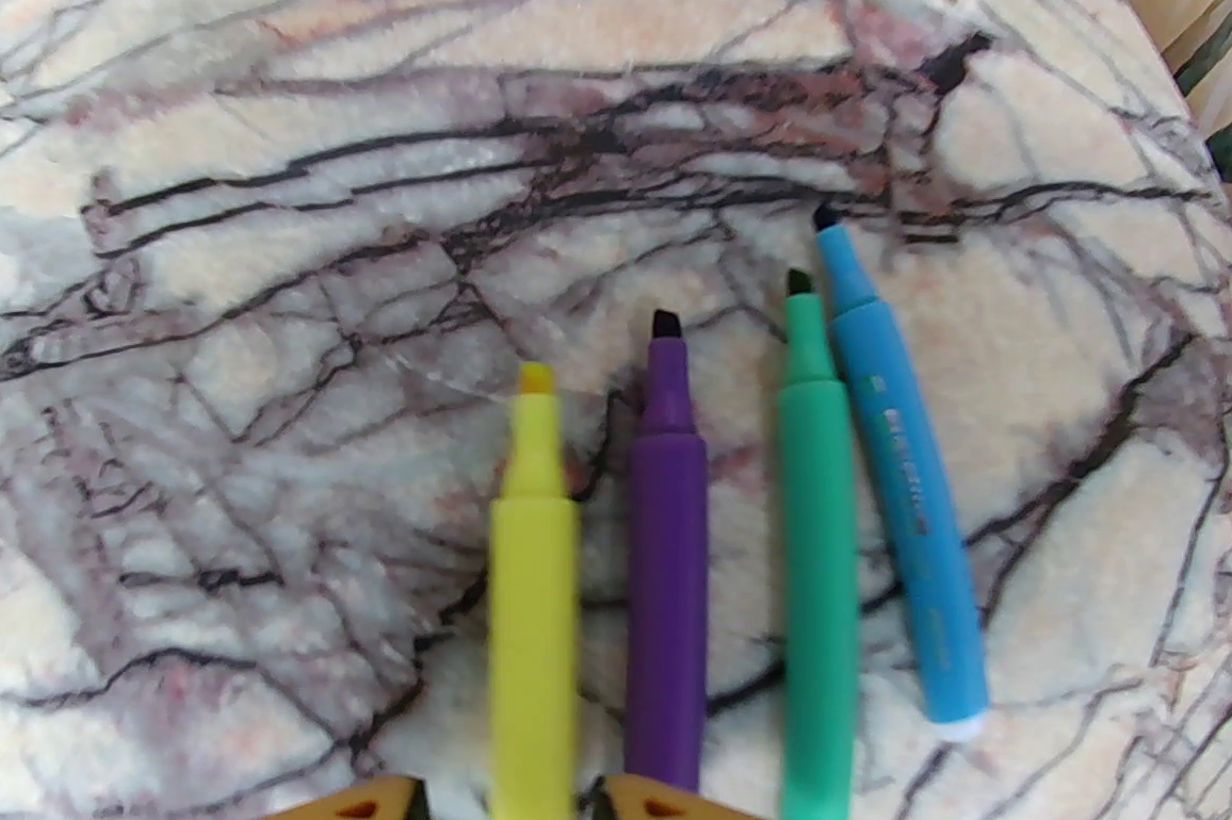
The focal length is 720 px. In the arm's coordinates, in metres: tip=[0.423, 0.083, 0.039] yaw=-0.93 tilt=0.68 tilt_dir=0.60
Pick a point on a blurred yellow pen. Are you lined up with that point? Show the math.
Blurred yellow pen: at (535, 570)
Spot straight below the gripper: (523, 709)
Offset right in the image ≈ 0.003 m
Offset up in the image ≈ 0.025 m
Image right, in the arm's axes = (cos(yaw), sin(yaw)) = (cos(-0.93), sin(-0.93)) = (0.598, -0.802)
Image up, in the arm's axes = (-sin(yaw), cos(yaw)) = (0.802, 0.598)
Move = offset right × image right + offset up × image up = 0.003 × (0.598, -0.802) + 0.025 × (0.802, 0.598) = (0.022, 0.013) m
New position = tip + move = (0.423, 0.083) + (0.022, 0.013) = (0.445, 0.096) m
Distance to move = √(0.022² + 0.013²) = 0.026 m
Lined up (within 0.02 m)? 0.026 ≥ 0.02, so no
